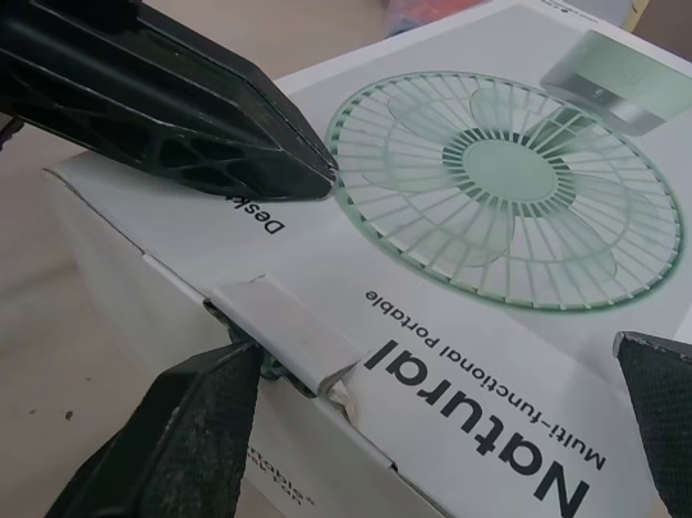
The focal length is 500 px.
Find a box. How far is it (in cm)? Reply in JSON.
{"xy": [555, 186], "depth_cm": 14.7}
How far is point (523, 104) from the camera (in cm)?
17.2
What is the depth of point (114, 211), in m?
0.113
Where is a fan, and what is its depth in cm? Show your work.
Pixel: (479, 178)
Edge pixels: (329, 135), (679, 247)
Span in the image = sqrt((679 - 329)^2 + (247 - 135)^2) = 367 px
Real span: about 10.3 cm
Depth = focal length * real span / span in the image = 500 * 10.3 / 367 = 14.0 cm
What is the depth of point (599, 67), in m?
0.203
